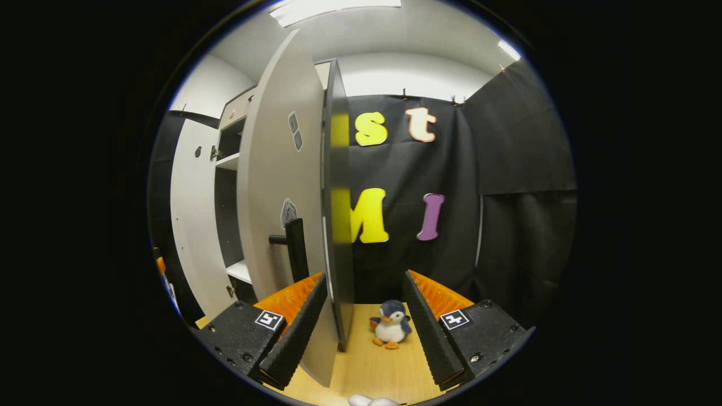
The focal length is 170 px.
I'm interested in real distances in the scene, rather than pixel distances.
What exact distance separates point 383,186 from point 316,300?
77.3 centimetres

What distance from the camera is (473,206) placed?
0.788m

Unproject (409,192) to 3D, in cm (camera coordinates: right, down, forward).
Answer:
(23.8, -13.5, 82.3)

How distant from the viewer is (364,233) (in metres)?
0.869

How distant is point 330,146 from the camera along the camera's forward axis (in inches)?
13.17

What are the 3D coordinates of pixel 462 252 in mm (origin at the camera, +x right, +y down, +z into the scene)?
(579, 237, 829)

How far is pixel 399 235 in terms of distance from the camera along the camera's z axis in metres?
0.857

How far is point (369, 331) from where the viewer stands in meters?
0.538

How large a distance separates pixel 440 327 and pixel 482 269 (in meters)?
1.008

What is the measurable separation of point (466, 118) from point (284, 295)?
1.219 meters

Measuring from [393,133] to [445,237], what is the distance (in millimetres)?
689

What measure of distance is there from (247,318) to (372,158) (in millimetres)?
866

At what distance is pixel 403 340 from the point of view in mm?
449

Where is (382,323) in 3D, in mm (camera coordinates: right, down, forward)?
(72, 425, 472)

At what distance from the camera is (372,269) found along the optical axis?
892 mm

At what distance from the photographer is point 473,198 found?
30.81 inches

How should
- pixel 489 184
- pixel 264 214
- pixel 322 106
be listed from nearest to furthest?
pixel 264 214 → pixel 322 106 → pixel 489 184

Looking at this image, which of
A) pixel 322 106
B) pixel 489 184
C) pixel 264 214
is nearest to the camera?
pixel 264 214

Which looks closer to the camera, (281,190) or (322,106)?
(281,190)

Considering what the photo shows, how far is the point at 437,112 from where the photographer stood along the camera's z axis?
0.732 metres

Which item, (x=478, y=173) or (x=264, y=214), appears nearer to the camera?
(x=264, y=214)

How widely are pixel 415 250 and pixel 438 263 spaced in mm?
176

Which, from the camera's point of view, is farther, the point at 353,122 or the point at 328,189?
the point at 353,122
